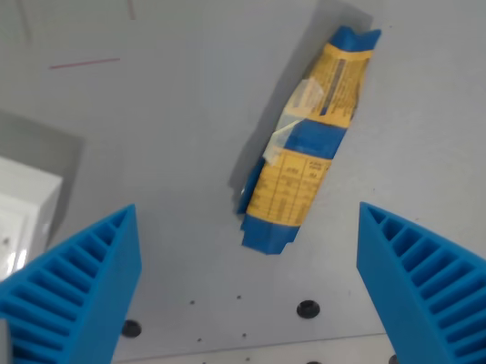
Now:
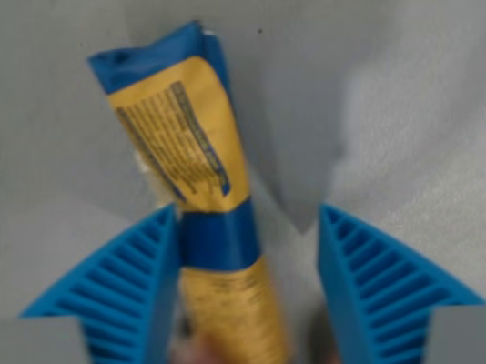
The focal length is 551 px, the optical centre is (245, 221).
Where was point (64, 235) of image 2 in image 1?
[238, 115]
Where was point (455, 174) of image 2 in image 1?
[464, 133]
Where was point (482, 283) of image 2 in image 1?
[460, 201]
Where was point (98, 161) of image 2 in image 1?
[274, 76]
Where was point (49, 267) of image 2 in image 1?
[221, 133]
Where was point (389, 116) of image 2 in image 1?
[440, 91]
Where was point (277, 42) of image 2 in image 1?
[395, 34]
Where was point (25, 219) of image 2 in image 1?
[220, 100]
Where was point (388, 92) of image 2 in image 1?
[443, 77]
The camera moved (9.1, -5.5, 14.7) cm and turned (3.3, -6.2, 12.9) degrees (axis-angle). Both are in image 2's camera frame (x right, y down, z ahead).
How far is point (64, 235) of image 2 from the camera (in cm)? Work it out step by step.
Match in image 1: (238, 115)
Lens distortion: small
Corrected for the turn = (238, 115) rotated by (-3.3, 6.2, -12.9) degrees = (277, 145)
Shift in x = 277 − 64 = 213 px
Pixels from centre = 277 − 245 = 32 px
Depth = (focal length × move right − pixels from centre × move ahead) / shift = (551 × 9.1 − 32 × 14.7) / 213 = (5014.1 − 470.4) / 213 = 4543.7 / 213 = 21.3 cm
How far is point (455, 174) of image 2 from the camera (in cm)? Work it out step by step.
Match in image 1: (464, 133)
Lens distortion: small
Corrected for the turn = (464, 133) rotated by (-3.3, 6.2, -12.9) degrees = (510, 106)
Shift in y = 106 − 174 = -68 px
Pixels from centre = 106 − 221 = -115 px
Depth = (focal length × move down − pixels from centre × move ahead) / shift = (551 × (-5.5) − (-115) × 14.7) / (-68) = (-3030.5 − (-1690.5)) / (-68) = -1340 / (-68) = 19.7 cm
